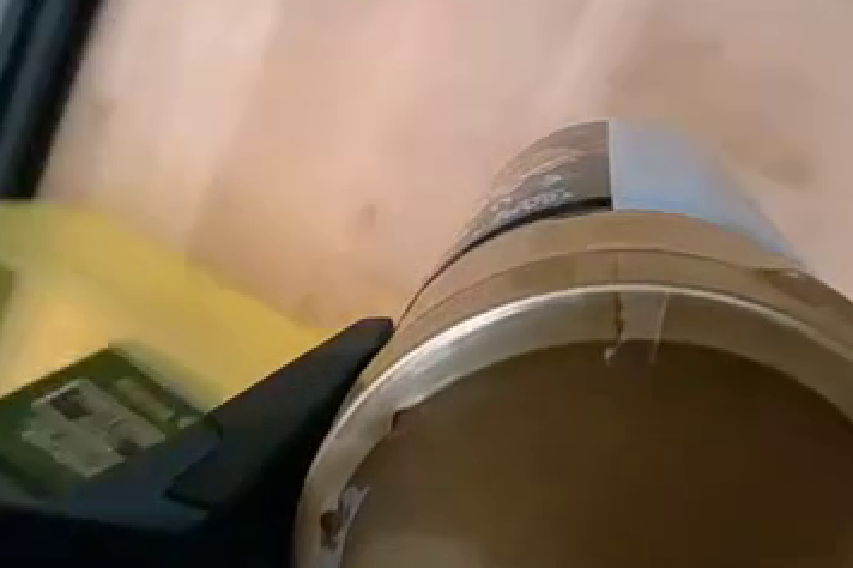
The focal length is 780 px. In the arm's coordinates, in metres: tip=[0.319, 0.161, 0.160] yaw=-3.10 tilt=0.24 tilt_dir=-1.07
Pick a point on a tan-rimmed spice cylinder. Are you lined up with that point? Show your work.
Tan-rimmed spice cylinder: pixel (638, 439)
Spot straight below the gripper: (607, 365)
Offset right in the picture: about 0.003 m
Offset up in the picture: about 0.008 m (as if seen from straight overhead; perspective puts the point's pixel below the landing spot)
Picture right, in the arm's axes = (cos(yaw), sin(yaw)) = (cos(-3.10), sin(-3.10)) = (-0.999, -0.042)
Picture up, in the arm's axes = (-sin(yaw), cos(yaw)) = (0.042, -0.999)
Move = offset right * picture right + offset up * picture up = 0.003 * (-0.999, -0.042) + 0.008 * (0.042, -0.999) = (-0.003, -0.008) m
New position = tip + move = (0.319, 0.161) + (-0.003, -0.008) = (0.316, 0.153) m
Distance to move = sqrt((-0.003)^2 + (-0.008)^2) = 0.009 m
Lined up (within 0.02 m)? 0.009 < 0.02, so yes
